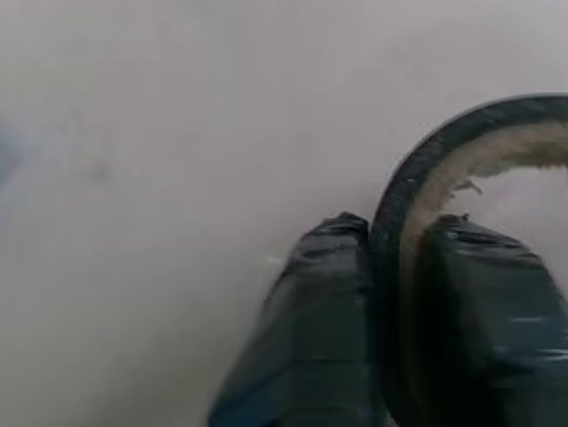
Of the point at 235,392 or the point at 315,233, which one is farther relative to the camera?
the point at 315,233

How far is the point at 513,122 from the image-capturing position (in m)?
0.096

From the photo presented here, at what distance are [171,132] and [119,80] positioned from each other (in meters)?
0.013

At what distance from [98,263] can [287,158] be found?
0.033m

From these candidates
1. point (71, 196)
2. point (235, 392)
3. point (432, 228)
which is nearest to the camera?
point (235, 392)

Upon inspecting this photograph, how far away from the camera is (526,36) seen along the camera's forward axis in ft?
0.397

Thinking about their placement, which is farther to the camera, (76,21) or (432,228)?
(76,21)

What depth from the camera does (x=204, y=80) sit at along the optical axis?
0.398 ft

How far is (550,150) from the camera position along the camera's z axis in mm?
96

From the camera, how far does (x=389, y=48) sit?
12.1 centimetres

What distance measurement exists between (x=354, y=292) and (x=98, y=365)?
0.167 feet

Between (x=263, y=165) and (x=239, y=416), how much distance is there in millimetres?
58

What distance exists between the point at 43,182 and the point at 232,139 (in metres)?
0.030

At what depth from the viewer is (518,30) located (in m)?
0.122

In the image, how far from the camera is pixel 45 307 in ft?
0.362

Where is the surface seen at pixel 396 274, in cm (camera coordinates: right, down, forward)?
(1.4, 0.8, 9.0)

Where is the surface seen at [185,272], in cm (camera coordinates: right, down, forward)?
(-1.5, 0.9, 11.1)

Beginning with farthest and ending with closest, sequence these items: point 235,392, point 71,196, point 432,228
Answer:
point 71,196 > point 432,228 > point 235,392

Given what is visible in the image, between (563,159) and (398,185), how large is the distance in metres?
0.022

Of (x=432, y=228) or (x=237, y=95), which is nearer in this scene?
(x=432, y=228)

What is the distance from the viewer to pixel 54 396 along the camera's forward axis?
0.107m

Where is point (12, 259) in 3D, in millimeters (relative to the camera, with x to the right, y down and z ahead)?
(-41, 7, 112)

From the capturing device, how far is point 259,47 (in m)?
0.123
